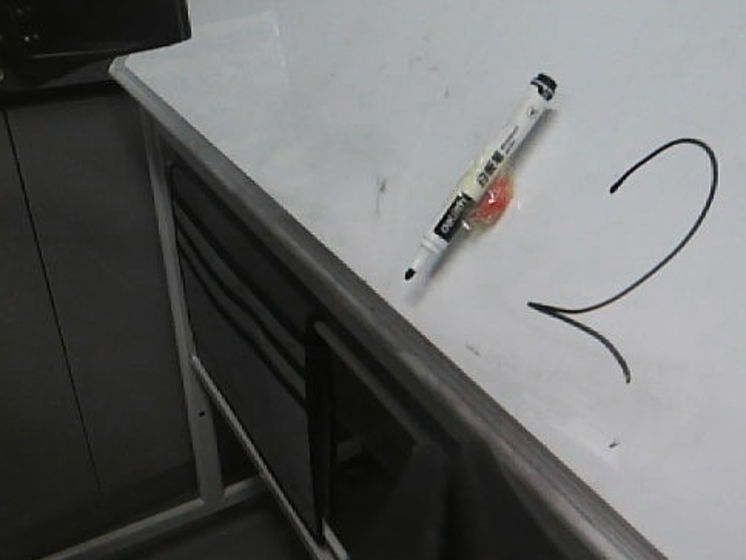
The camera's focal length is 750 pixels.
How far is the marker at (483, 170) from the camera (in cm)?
41.5
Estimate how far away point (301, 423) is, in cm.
74.4
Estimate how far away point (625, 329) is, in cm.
35.1
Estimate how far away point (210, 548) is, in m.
1.40
